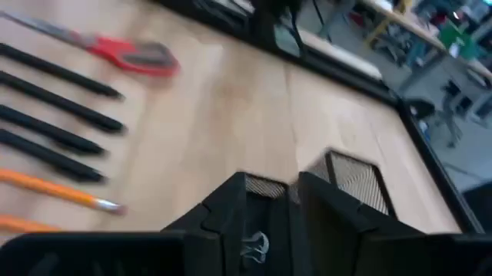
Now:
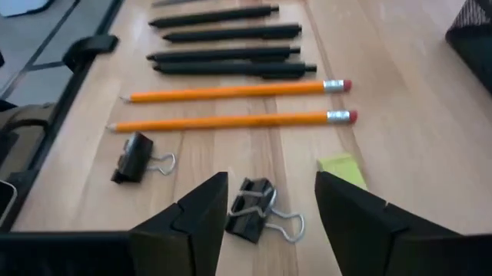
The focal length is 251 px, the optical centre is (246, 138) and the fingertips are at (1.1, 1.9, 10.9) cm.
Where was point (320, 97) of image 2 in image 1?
[91, 213]
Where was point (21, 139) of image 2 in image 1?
out of view
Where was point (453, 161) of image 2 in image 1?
out of view
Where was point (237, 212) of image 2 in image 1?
out of view
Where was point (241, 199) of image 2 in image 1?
out of view
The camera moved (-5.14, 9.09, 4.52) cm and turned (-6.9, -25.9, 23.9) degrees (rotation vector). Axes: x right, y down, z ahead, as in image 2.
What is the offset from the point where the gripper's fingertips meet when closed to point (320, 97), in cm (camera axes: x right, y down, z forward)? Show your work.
Same point in image 1: (91, 213)
Lens distortion: small
Corrected for the turn = (91, 213) rotated by (6.9, 25.9, -23.9) degrees = (250, 200)
Shift in y = 200 − 97 = 103 px
Pixels from centre = 200 − 138 = 62 px
Depth = (focal length × move down − pixels from centre × move ahead) ÷ shift = (251 × 9.09 − 62 × 4.52) ÷ 103 = (2281.59 − 280.24) ÷ 103 = 2001.35 ÷ 103 = 19.4 cm
Right of the camera = (x − centre x) × depth ÷ focal length = (320 − 246) × 19.4 ÷ 251 = 5.7 cm
Down from the camera = (y − centre y) × depth ÷ focal length = (97 − 138) × 19.4 ÷ 251 = -3.2 cm
From the fingertips = (right, down, depth) − fingertips = (5.7, -3.2, 19.4) − (1.1, 1.9, 10.9) = (4.6, -5.1, 8.5) cm
Between the fingers? no
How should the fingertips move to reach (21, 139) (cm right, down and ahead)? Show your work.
Same point in image 1: out of view, so can't triangulate
Depth ≈ 19.5 cm
Right of the camera ≈ -17.8 cm
Down from the camera ≈ 0.1 cm
From the fingertips = (right, down, depth) − fingertips = (-17.8, 0.1, 19.5) − (1.1, 1.9, 10.9) = (-18.9, -1.8, 8.6) cm
Between the fingers? no
